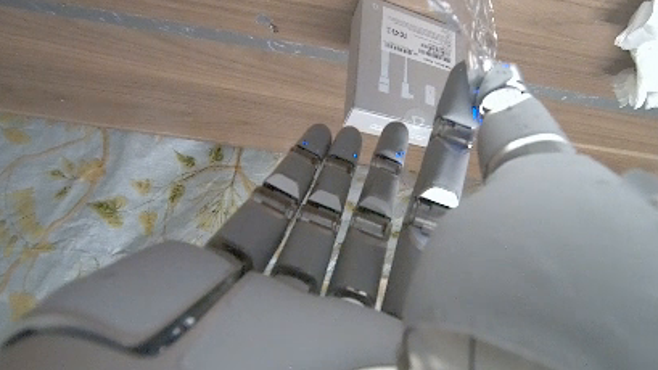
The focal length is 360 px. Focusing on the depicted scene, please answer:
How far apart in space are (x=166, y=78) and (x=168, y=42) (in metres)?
0.071

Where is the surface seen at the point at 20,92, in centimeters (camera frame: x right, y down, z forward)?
(-40.9, -11.2, 55.4)

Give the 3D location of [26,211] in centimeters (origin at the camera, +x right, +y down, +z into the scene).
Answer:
(-44.5, 4.0, 60.2)

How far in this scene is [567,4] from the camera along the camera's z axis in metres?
0.279

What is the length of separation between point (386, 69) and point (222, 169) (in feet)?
1.302

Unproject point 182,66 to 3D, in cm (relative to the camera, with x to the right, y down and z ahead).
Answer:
(-16.0, -12.1, 44.1)

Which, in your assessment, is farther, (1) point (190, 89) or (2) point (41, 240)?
(2) point (41, 240)

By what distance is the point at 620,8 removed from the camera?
0.274 metres

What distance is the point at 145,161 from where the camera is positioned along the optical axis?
0.619m

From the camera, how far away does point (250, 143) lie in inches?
23.98

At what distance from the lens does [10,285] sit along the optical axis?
0.572 meters

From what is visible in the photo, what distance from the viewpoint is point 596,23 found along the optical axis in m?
0.291

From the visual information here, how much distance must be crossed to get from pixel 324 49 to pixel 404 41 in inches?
3.98

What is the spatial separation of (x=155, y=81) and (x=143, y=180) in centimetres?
19.1

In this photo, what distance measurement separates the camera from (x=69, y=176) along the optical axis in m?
0.614

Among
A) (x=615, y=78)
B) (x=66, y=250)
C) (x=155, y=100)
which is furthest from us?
(x=66, y=250)

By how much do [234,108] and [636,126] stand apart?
524 millimetres

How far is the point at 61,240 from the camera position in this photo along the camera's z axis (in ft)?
1.927

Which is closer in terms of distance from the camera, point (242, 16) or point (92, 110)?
point (242, 16)

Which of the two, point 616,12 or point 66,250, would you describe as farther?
point 66,250

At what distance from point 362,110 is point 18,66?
453 mm

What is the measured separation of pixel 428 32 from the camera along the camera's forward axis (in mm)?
309

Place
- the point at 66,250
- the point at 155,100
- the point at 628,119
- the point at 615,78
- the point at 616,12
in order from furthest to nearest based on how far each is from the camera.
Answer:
1. the point at 66,250
2. the point at 155,100
3. the point at 628,119
4. the point at 615,78
5. the point at 616,12
